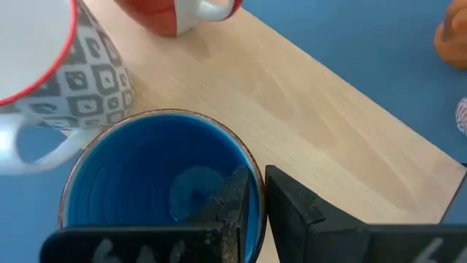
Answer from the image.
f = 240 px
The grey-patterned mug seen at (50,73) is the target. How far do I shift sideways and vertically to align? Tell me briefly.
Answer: Needs 0.093 m left and 0.045 m up to point at the grey-patterned mug seen at (50,73).
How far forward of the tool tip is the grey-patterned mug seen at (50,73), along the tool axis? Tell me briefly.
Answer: Roughly 0.011 m.
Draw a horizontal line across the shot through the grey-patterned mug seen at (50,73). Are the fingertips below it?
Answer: Yes.
